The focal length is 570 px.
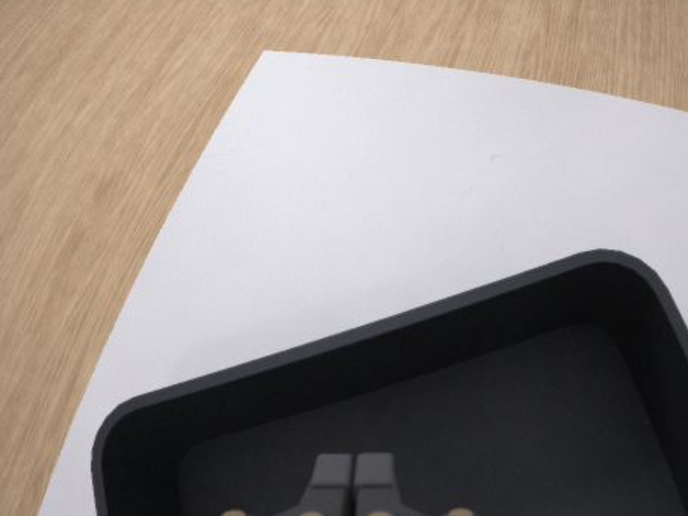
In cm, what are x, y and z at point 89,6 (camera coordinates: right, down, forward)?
(-99.5, -96.7, 193.3)

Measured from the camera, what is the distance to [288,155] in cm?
32.5

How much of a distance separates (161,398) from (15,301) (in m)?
1.361

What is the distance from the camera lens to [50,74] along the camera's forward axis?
5.789 feet

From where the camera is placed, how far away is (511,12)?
4.601ft

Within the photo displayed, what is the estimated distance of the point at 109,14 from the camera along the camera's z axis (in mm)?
1857

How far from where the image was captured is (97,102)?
5.270 feet

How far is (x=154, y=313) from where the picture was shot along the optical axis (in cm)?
29.5

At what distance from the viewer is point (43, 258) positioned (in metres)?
1.358

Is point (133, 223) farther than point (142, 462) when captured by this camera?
Yes

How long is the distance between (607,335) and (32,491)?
49.08 inches

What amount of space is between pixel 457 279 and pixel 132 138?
1412 millimetres

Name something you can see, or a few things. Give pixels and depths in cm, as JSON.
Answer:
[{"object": "bin", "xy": [486, 427], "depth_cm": 22.8}]

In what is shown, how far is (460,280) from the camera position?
10.45 inches

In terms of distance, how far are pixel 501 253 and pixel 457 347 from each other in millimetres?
64

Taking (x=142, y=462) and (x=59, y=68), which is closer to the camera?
(x=142, y=462)

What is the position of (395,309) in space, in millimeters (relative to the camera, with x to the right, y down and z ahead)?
(24, 24, 266)
